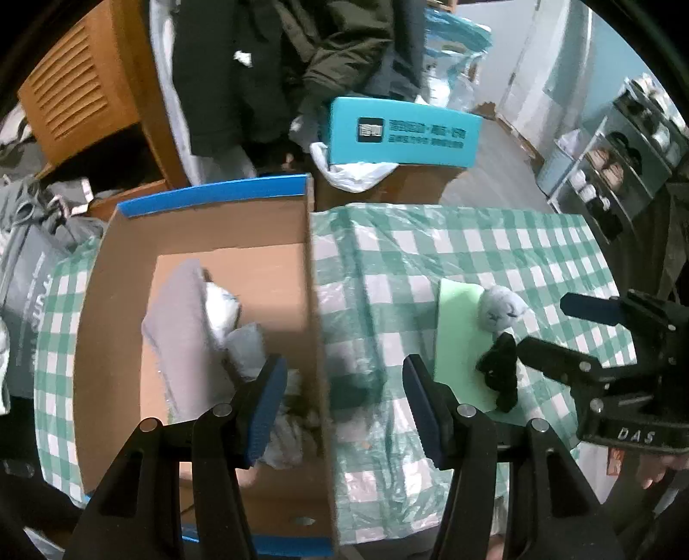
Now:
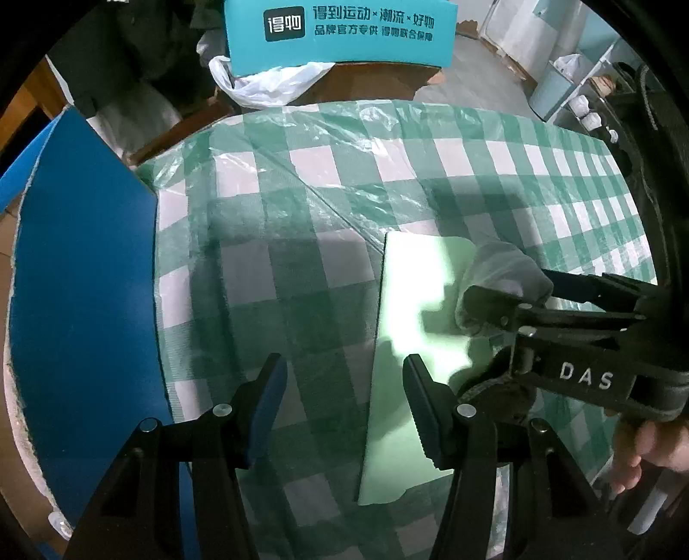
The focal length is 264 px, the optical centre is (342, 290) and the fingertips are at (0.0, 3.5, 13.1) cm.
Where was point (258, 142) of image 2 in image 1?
[376, 223]
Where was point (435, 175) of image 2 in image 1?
[463, 250]
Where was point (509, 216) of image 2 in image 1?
[504, 274]
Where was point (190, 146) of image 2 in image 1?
[333, 215]
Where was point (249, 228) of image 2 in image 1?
[377, 268]
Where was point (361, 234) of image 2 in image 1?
[428, 279]
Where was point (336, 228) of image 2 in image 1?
[417, 274]
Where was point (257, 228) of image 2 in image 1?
[381, 269]
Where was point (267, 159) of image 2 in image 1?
[382, 233]
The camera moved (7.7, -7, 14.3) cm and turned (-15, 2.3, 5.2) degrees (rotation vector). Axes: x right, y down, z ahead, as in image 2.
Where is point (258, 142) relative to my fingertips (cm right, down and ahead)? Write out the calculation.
Match in image 1: (376, 223)
Lens distortion: too large to triangulate
Depth ~ 15.7 cm
Right of the camera ~ -5.9 cm
Down from the camera ~ -10.3 cm
Offset = (right, down, depth) - fingertips = (-5.9, -10.3, 15.7) - (0.0, 3.5, 13.1) = (-5.9, -13.8, 2.6) cm
Between the fingers? no
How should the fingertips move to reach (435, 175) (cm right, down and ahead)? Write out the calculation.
Match in image 1: (463, 250)
Lens distortion: too large to triangulate
Depth ~ 18.0 cm
Right of the camera ~ 7.1 cm
Down from the camera ~ -8.8 cm
Offset = (right, down, depth) - fingertips = (7.1, -8.8, 18.0) - (0.0, 3.5, 13.1) = (7.1, -12.3, 4.9) cm
Between the fingers? no
